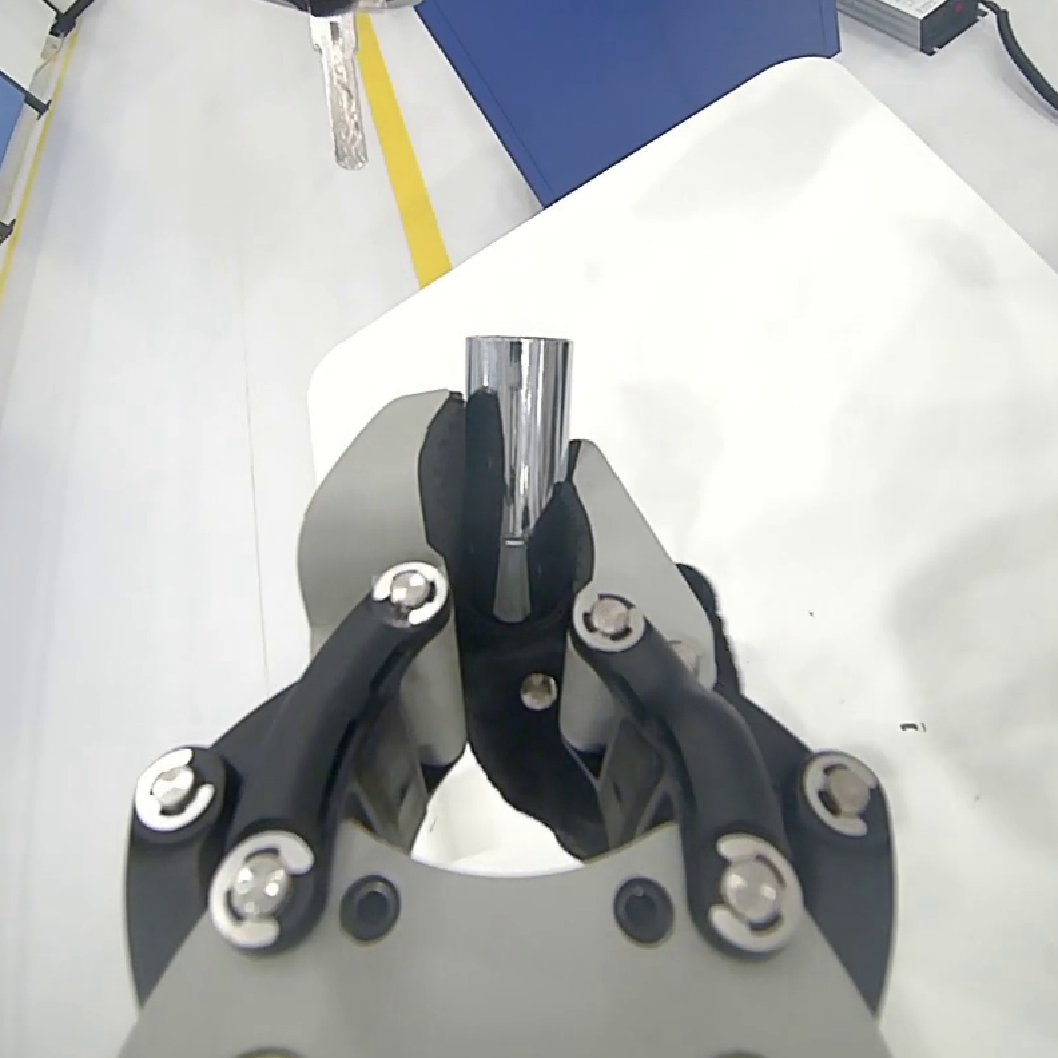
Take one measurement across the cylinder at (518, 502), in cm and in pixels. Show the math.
Actual size ≈ 4.8 cm
Opposite edges: (518, 338), (518, 620)
Size in pixels = 620 − 338 = 282 px
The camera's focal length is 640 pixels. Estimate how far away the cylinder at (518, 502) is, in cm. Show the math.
Distance = focal length × actual size ÷ size in pixels = 640 × 4.8 ÷ 282 = 10.9 cm
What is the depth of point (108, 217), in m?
2.824
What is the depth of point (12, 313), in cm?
300.6
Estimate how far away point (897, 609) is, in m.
0.366
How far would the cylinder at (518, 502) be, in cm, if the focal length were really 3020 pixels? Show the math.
Distance = focal length × actual size ÷ size in pixels = 3020 × 4.8 ÷ 282 = 51.4 cm
